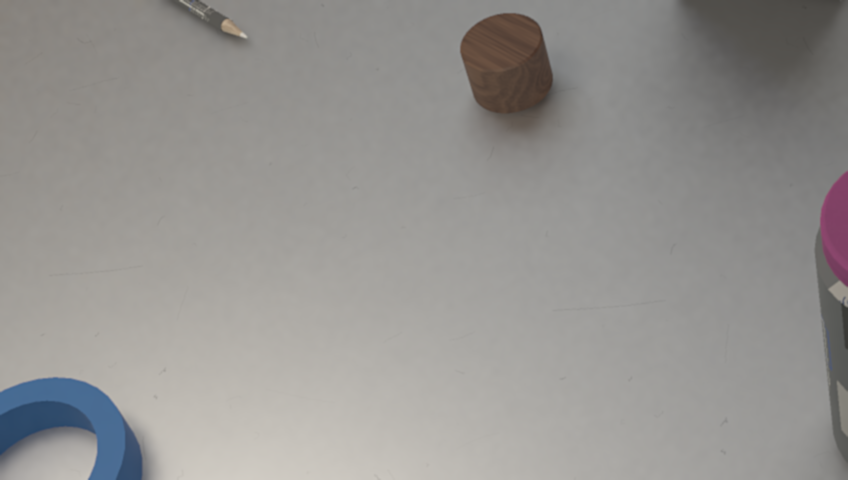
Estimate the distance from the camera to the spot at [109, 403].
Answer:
~0.840 meters
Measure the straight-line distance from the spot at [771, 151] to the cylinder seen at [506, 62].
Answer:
~0.152 meters
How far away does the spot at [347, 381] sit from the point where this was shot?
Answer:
~0.844 meters
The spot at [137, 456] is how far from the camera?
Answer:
~0.836 meters
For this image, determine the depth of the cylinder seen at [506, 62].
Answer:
~0.915 meters
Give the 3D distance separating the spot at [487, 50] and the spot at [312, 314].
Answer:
~0.178 meters
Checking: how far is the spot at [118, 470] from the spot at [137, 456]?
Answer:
~0.025 meters
